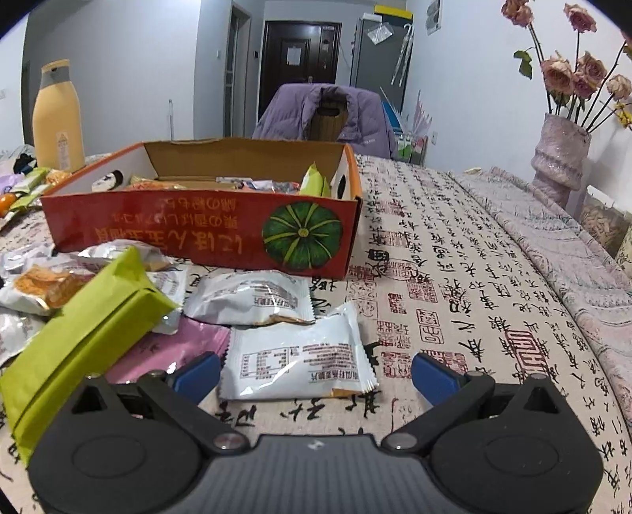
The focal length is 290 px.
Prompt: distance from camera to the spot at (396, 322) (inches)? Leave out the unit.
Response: 8.2

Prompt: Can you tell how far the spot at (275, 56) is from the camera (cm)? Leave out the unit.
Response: 351.9

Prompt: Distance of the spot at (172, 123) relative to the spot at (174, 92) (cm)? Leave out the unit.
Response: 32.5

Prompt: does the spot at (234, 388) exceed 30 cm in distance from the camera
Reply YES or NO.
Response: NO

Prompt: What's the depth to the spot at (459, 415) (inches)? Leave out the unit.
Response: 2.5

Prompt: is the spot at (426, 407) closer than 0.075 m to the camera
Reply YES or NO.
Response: NO

